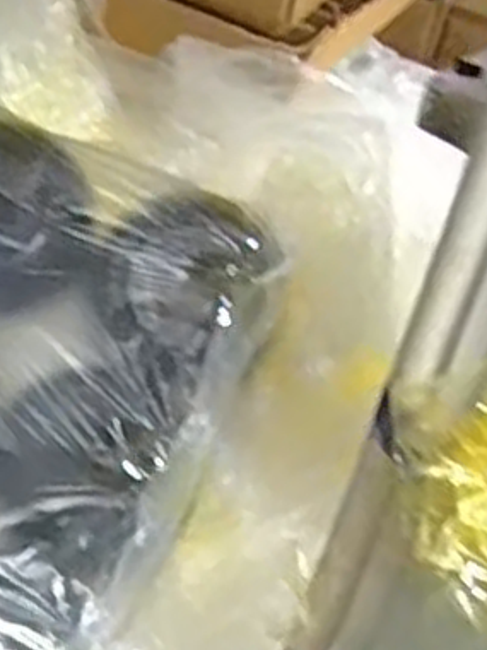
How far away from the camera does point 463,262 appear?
1.049 ft

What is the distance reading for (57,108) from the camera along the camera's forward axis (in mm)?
794

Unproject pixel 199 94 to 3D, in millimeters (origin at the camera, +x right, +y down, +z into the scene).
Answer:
(-34, -169, 819)

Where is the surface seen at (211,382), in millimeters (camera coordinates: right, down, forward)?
(-20, 35, 671)

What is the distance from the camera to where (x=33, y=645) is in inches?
22.47

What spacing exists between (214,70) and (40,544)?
386 mm

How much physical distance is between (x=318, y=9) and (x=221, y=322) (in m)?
0.32

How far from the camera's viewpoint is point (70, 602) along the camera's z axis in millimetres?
586

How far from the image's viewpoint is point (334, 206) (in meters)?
0.75

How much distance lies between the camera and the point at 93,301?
0.69 m

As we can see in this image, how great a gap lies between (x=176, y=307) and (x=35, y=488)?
0.14 meters

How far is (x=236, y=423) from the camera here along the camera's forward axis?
68.4 cm

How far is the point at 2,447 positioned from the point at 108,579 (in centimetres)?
9.6

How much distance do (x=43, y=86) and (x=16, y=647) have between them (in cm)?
40.8

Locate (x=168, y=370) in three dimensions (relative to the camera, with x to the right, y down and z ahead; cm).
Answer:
(-4.6, 2.8, 66.5)

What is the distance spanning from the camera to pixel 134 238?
69.6cm

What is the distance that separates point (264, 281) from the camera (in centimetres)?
69.1
